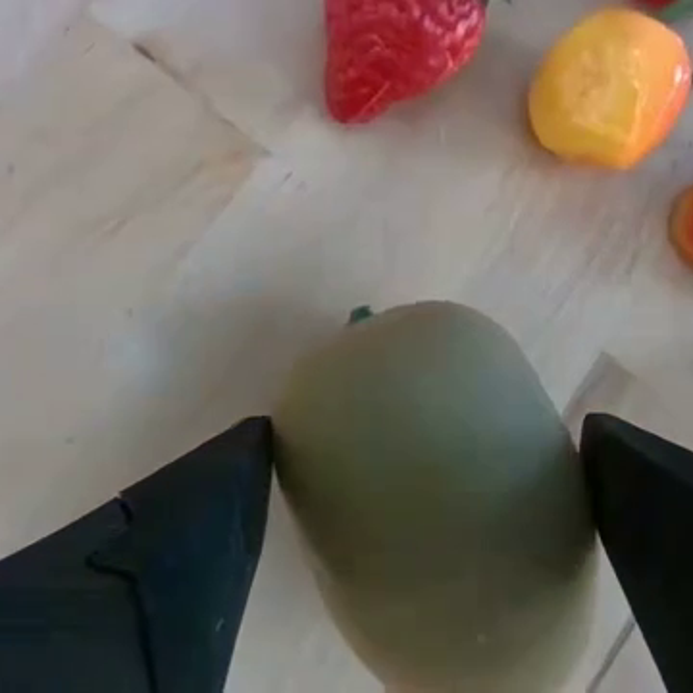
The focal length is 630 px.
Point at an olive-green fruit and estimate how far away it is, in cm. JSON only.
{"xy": [434, 484], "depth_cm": 9.0}
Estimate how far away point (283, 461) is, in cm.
10.4
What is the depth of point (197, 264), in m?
0.126
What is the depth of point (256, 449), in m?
0.097
